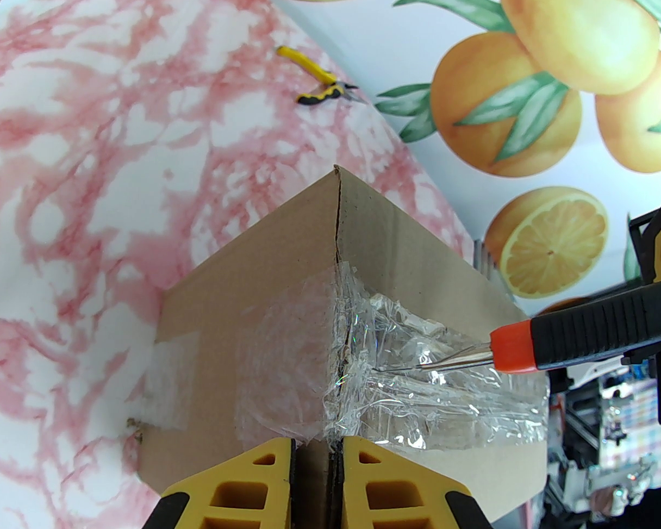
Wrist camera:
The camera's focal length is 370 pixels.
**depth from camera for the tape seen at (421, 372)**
12.2 cm.

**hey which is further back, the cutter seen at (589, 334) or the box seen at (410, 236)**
The box.

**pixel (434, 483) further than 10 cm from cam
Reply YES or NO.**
NO.

